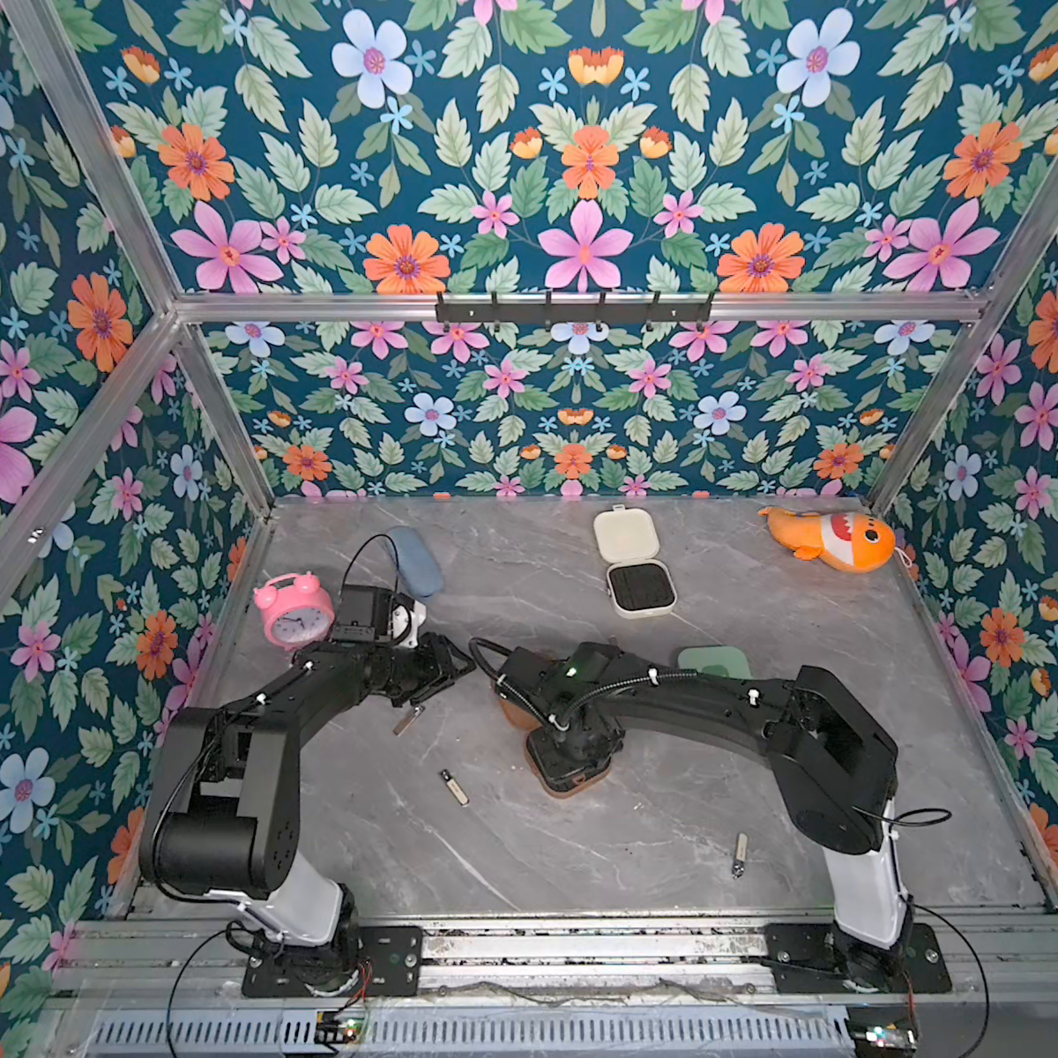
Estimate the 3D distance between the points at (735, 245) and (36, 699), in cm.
104.5
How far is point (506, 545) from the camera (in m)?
1.17
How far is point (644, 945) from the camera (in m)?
0.77
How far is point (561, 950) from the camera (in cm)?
76.1
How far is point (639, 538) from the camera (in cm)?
115.6
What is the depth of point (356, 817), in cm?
86.7
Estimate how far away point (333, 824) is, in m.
0.86
